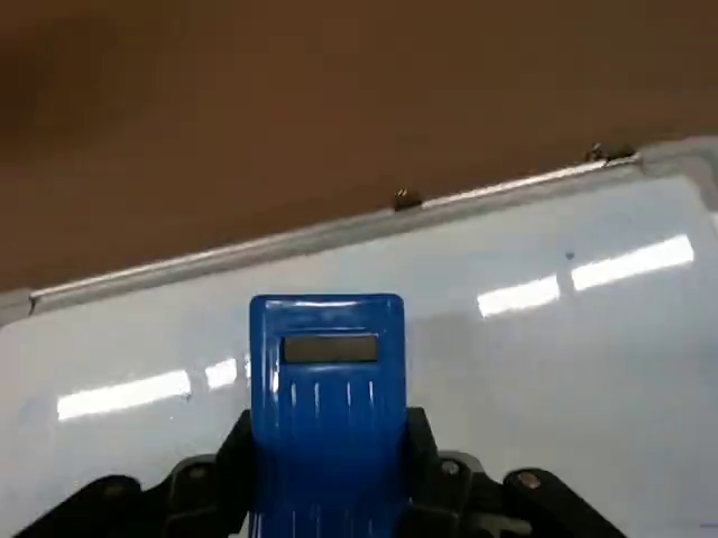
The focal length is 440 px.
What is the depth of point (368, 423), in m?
0.13
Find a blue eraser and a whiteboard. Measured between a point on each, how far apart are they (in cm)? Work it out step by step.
Blue eraser: pixel (324, 370), depth ≈ 12.9 cm
Whiteboard: pixel (539, 325), depth ≈ 23.0 cm
Gap across the image ≈ 10.5 cm
Depth gap = 23.0 − 12.9 = 10.1 cm
Distance = √(gap across the image² + depth gap²) = √(10.5² + 10.1²) = 14.6 cm
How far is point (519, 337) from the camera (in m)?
0.23
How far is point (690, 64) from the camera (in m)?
0.27
